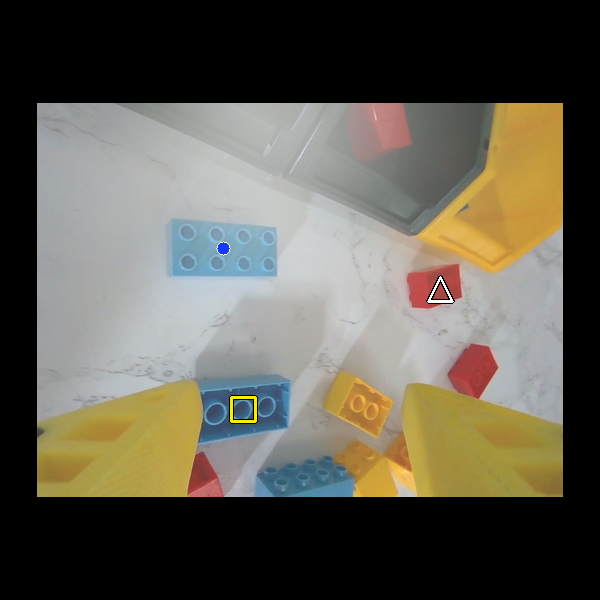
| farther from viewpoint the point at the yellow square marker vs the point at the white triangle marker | the point at the white triangle marker |
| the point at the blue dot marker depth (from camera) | 0.19 m |
